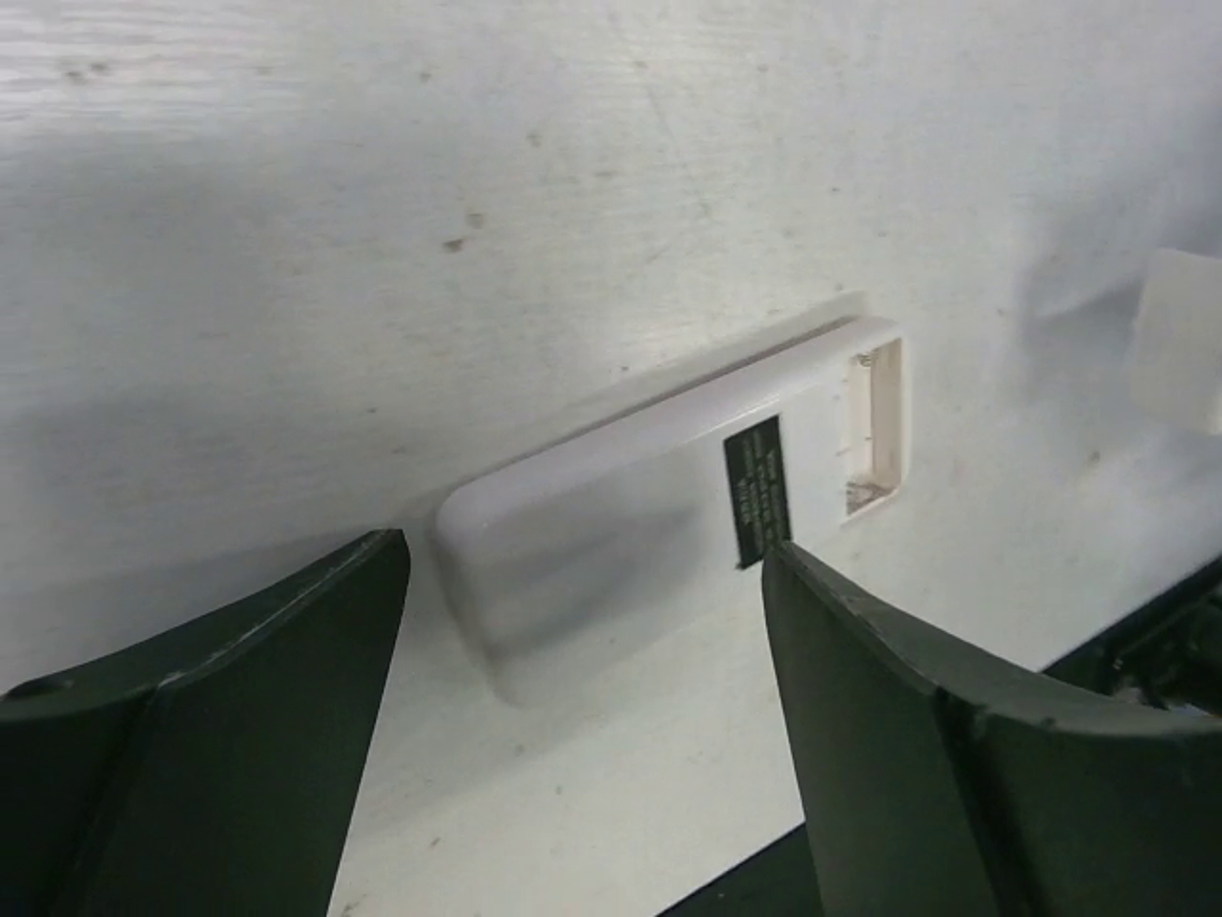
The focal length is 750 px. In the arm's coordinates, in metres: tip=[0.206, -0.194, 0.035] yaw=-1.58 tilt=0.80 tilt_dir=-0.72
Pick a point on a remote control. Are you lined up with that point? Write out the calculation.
Remote control: pixel (631, 518)
Spot straight below the gripper: (559, 538)
Offset right in the picture ≈ 0.017 m
Offset up in the picture ≈ 0.001 m
Picture right, in the arm's axes = (cos(yaw), sin(yaw)) = (cos(-1.58), sin(-1.58)) = (-0.009, -1.000)
Picture up, in the arm's axes = (-sin(yaw), cos(yaw)) = (1.000, -0.009)
Move = offset right * picture right + offset up * picture up = 0.017 * (-0.009, -1.000) + 0.001 * (1.000, -0.009) = (0.001, -0.017) m
New position = tip + move = (0.206, -0.194) + (0.001, -0.017) = (0.207, -0.211) m
Distance to move = sqrt(0.001^2 + (-0.017)^2) = 0.017 m
Lined up (within 0.02 m)? 0.017 < 0.02, so yes
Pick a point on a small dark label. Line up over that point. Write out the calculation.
Small dark label: pixel (758, 493)
Spot straight below the gripper: (559, 538)
Offset right in the picture ≈ 0.052 m
Offset up in the picture ≈ 0.000 m
Picture right, in the arm's axes = (cos(yaw), sin(yaw)) = (cos(-1.58), sin(-1.58)) = (-0.009, -1.000)
Picture up, in the arm's axes = (-sin(yaw), cos(yaw)) = (1.000, -0.009)
Move = offset right * picture right + offset up * picture up = 0.052 * (-0.009, -1.000) + 0.000 * (1.000, -0.009) = (0.000, -0.052) m
New position = tip + move = (0.206, -0.194) + (0.000, -0.052) = (0.206, -0.246) m
Distance to move = sqrt(0.000^2 + (-0.052)^2) = 0.052 m
Lined up to begin with (within 0.02 m)? 0.052 >= 0.02, so no
